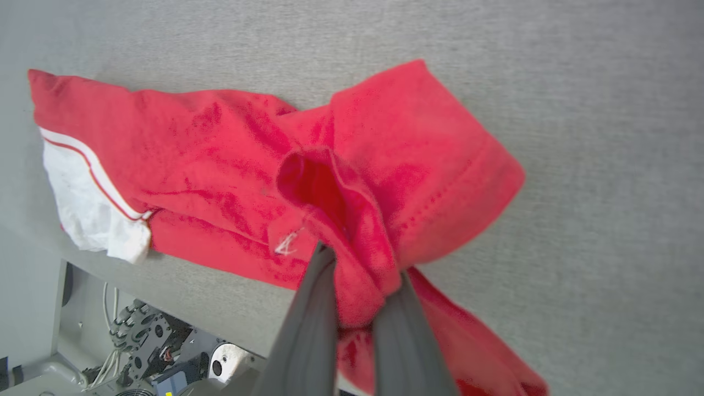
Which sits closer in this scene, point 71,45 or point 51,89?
point 51,89

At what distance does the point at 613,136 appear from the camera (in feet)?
0.419

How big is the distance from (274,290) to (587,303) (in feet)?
0.625

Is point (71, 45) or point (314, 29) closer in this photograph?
point (314, 29)

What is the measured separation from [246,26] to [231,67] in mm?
33

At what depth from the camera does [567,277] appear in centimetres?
13.5

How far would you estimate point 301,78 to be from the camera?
0.602ft

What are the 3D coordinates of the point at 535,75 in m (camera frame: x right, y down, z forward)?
(0.098, -0.062, 0.139)

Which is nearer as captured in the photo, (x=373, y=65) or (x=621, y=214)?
(x=621, y=214)

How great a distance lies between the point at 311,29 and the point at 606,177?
7.61 inches

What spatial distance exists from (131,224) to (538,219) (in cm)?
30.5

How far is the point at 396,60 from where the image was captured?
16.3cm

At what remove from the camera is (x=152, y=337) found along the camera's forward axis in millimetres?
538

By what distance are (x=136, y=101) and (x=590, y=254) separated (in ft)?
1.017

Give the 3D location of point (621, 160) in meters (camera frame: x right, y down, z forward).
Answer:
(0.133, -0.016, 0.127)

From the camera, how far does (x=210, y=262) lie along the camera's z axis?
0.211m

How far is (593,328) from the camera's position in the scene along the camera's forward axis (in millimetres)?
132

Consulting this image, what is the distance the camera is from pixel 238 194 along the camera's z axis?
0.624 ft

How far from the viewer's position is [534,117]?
13.9cm

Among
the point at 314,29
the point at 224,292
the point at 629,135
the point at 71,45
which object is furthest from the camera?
the point at 71,45

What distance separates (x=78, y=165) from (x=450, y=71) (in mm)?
321

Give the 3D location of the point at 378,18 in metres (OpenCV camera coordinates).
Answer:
(0.017, -0.110, 0.167)

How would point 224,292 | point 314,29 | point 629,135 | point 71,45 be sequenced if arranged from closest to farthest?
point 629,135 < point 314,29 < point 224,292 < point 71,45
